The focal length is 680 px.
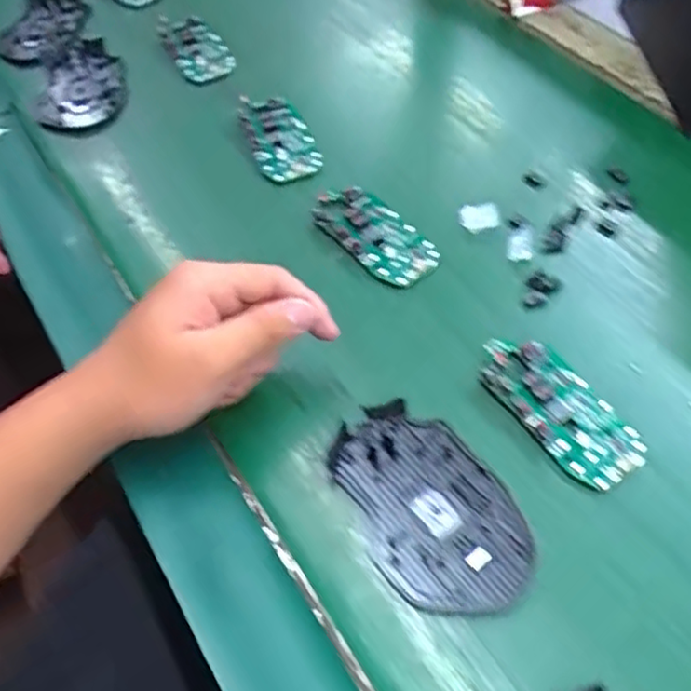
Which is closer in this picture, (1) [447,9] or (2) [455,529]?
(2) [455,529]

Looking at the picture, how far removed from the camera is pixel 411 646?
303 mm

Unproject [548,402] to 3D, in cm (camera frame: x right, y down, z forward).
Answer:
(11.0, 3.1, 36.4)

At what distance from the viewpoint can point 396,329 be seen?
471 mm

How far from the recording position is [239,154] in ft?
1.924

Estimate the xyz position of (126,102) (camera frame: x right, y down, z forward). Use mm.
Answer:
(-183, -202, 564)

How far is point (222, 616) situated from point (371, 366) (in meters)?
0.202

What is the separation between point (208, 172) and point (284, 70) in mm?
1083

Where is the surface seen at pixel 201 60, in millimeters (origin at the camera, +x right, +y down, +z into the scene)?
(-126, -249, 590)

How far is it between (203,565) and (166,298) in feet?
0.434

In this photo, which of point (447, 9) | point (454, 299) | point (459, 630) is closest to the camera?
point (459, 630)

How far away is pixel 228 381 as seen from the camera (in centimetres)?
33.6

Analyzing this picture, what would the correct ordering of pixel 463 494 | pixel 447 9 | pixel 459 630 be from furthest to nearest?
pixel 447 9
pixel 463 494
pixel 459 630

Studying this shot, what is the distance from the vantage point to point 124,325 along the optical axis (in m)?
0.324

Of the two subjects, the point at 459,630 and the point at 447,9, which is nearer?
the point at 459,630

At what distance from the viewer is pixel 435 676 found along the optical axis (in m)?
0.297

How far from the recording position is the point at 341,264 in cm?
46.5

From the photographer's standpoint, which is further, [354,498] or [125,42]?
[125,42]

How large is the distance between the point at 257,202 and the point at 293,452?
0.924 feet

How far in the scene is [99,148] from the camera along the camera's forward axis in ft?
1.690

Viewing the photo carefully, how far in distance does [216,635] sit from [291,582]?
4.4cm

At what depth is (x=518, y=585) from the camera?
12.34 inches

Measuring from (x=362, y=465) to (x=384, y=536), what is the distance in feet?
0.129
